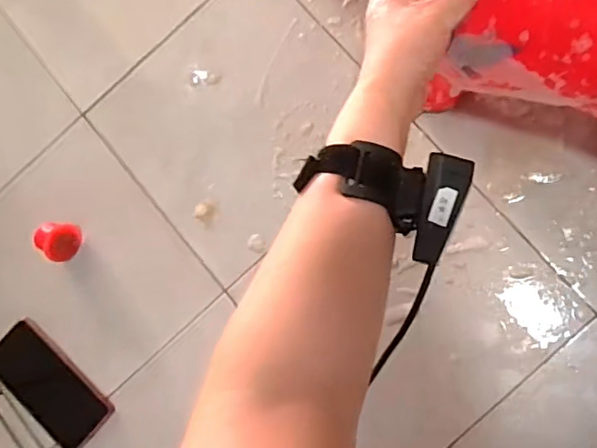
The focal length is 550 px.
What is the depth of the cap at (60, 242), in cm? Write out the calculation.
Edge pixels: (32, 241), (83, 241)
True size ≈ 6.2 cm
Size in the image = 83 − 32 = 51 px
Distance = focal length × true size / size in the image = 550 × 6.2 / 51 = 66.9 cm
